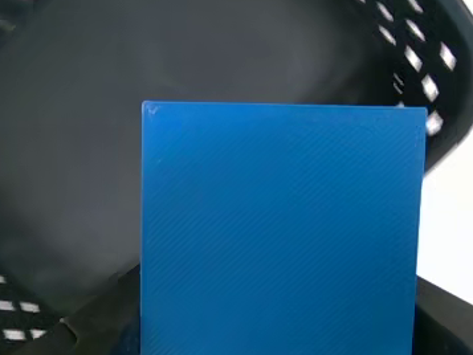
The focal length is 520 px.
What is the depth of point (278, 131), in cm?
7.6
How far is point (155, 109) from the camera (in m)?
0.076
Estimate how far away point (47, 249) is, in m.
0.221
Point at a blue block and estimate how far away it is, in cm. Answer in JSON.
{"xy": [280, 216], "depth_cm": 7.6}
